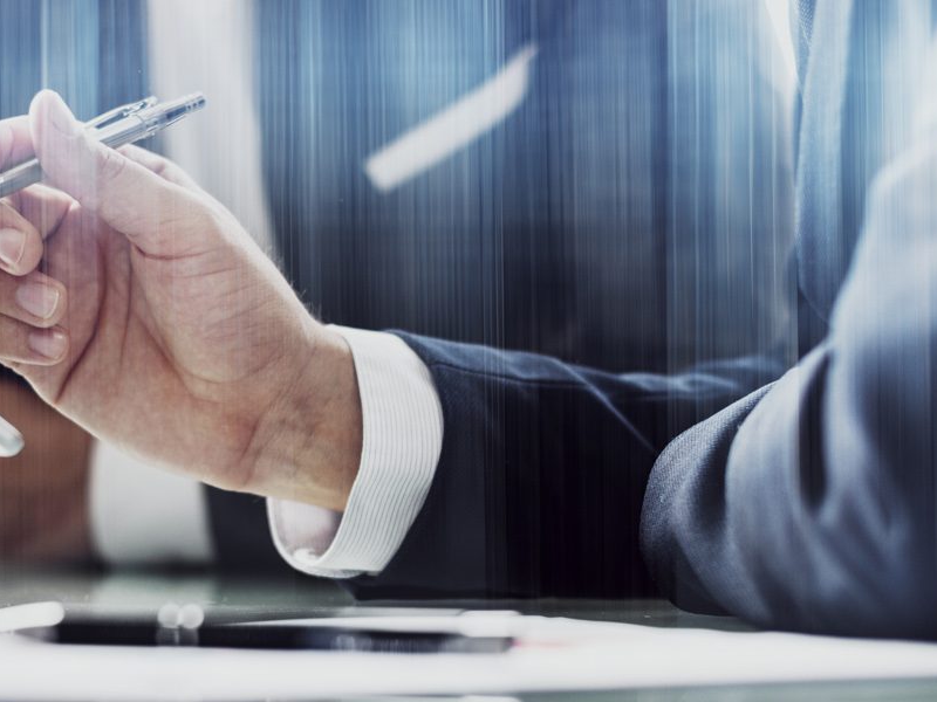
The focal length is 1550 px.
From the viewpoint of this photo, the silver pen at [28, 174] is 22.2 inches away.
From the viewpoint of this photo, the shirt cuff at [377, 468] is 24.9 inches away.
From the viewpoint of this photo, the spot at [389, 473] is 24.9 inches away.
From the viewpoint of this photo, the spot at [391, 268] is 33.0 inches away.
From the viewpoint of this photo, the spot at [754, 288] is 32.6 inches away.
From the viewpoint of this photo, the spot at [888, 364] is 19.1 inches away.
